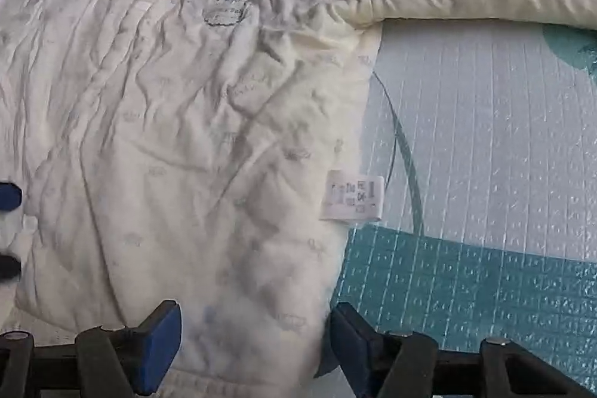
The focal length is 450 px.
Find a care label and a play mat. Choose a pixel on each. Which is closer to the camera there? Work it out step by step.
Care label: at (353, 194), depth ≈ 18.0 cm
Play mat: at (559, 173), depth ≈ 15.4 cm
Comparison: 15.4 < 18.0
Closer to the camera: play mat
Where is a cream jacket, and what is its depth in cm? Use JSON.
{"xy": [189, 101], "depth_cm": 20.8}
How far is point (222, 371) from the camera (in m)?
0.16
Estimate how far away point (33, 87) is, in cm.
27.2
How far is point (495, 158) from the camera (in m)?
0.17
